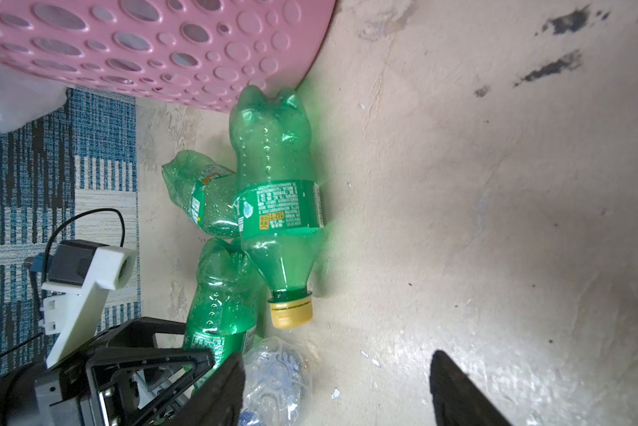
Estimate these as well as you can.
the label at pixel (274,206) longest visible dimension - 5.8 centimetres
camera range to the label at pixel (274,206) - 17.3 centimetres
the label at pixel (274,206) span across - 2.9 centimetres
